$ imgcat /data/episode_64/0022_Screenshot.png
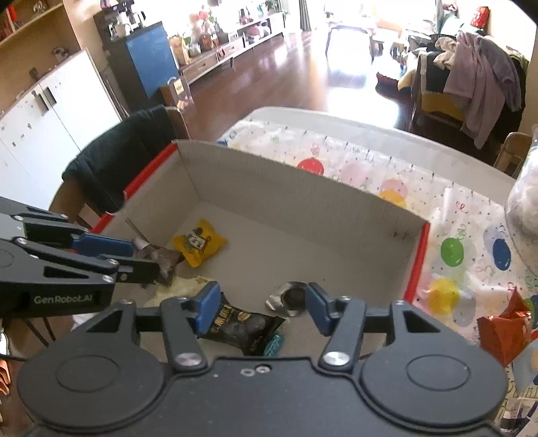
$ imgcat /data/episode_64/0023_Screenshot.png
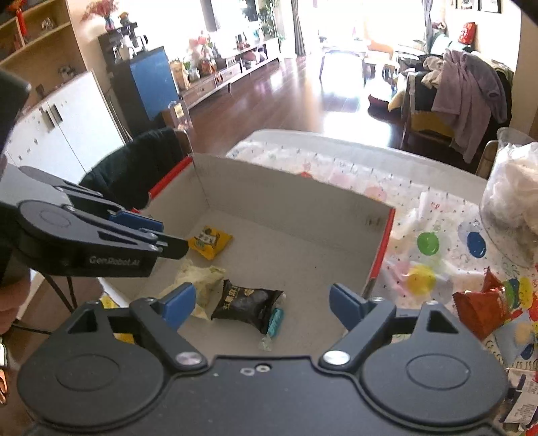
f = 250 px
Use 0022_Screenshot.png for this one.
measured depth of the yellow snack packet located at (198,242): 28.7 centimeters
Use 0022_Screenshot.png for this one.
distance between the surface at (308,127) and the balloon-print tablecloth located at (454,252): 31.8 centimeters
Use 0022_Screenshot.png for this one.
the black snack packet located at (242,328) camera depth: 21.8 centimeters
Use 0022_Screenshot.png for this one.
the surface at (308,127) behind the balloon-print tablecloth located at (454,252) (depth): 17.0 centimeters
